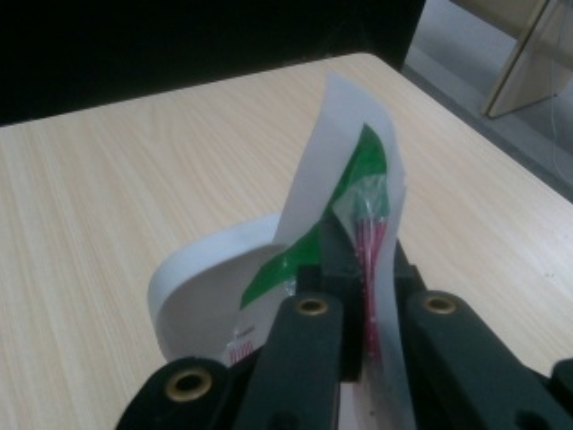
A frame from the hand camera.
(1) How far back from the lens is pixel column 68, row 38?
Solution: ~71.7 cm
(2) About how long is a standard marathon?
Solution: About 42 kilometres
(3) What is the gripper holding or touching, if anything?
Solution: A white sheet-like item with green and red markings
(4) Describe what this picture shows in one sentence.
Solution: A dark gripper reaches over a light wood-grain table, with a curved white piece of paper-like material marked in green and red between its fingers.
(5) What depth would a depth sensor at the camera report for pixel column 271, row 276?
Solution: ~11.0 cm
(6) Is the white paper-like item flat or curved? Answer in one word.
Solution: Curved
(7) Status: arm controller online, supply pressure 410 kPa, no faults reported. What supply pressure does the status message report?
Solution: The reported supply pressure is 410 kPa.
